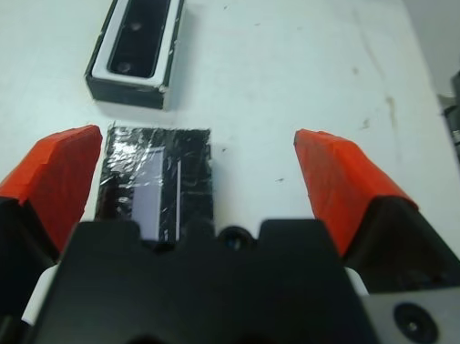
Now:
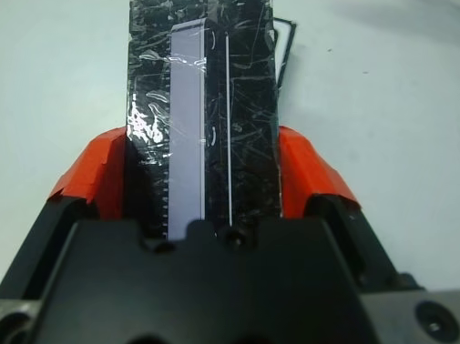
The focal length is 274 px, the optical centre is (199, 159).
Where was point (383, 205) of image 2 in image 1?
[279, 136]
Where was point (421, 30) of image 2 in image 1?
out of view
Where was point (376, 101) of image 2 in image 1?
[269, 48]
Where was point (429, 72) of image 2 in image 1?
[312, 17]
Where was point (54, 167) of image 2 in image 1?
out of view
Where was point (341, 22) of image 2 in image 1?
out of view
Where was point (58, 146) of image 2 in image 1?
out of view
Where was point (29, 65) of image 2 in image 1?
out of view
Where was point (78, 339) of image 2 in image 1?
on the gripper
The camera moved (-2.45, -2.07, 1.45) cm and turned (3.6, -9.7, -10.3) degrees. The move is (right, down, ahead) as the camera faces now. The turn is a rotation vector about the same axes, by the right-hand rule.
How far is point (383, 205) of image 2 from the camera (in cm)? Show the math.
Same point in image 1: (279, 136)
Lens distortion: small
Without the rotation = (279, 136) rotated by (-3.6, 9.7, 10.3) degrees = (334, 172)
Parallax in x = 334 − 383 = -49 px
Pixels from centre = 334 − 199 = 135 px
Depth = (focal length × move right − pixels from centre × move ahead) / parallax = (274 × (-2.45) − 135 × 1.45) / (-49) = (-671.3 − 195.75) / (-49) = -867.05 / (-49) = 17.7 cm
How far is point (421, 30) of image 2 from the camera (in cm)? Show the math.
Same point in image 1: out of view, so can't triangulate
Estimated depth ≈ 26.2 cm
